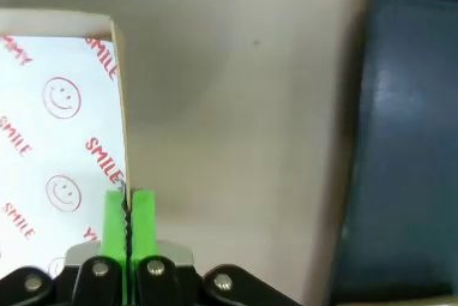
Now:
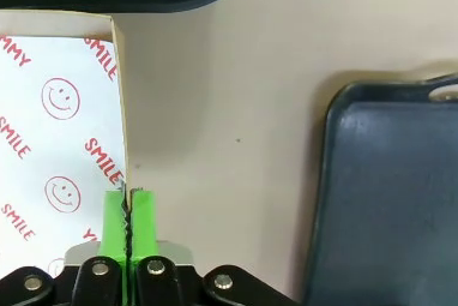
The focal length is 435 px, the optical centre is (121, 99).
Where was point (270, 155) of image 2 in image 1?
[291, 61]
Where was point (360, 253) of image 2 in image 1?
[407, 205]
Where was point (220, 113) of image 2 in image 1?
[222, 2]
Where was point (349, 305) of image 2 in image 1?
[391, 278]
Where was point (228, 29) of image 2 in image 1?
out of view
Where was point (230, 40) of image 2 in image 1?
out of view
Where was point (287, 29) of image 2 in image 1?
out of view
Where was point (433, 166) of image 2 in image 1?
out of view
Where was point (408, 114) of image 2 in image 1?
out of view
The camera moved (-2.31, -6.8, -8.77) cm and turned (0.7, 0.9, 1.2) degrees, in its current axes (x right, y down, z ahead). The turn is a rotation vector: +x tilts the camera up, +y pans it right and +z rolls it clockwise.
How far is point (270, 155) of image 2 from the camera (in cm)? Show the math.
Same point in image 1: (291, 61)
Lens distortion: too large to triangulate
Depth by eye ≈ 34.3 cm
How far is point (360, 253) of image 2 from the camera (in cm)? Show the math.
Same point in image 1: (407, 205)
Lens distortion: too large to triangulate
Depth by eye ≈ 33.7 cm
